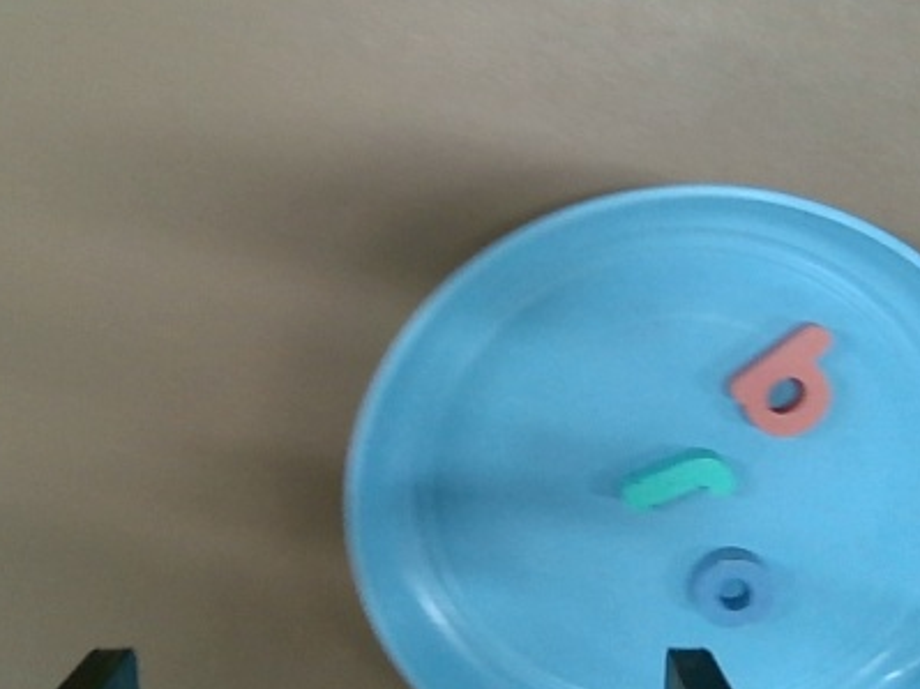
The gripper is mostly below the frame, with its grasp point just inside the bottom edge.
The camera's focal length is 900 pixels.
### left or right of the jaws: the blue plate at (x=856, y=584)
right

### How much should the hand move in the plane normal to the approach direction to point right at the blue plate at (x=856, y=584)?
right: 13.3 centimetres, down: 2.7 centimetres

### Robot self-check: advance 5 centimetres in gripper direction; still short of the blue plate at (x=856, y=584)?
yes

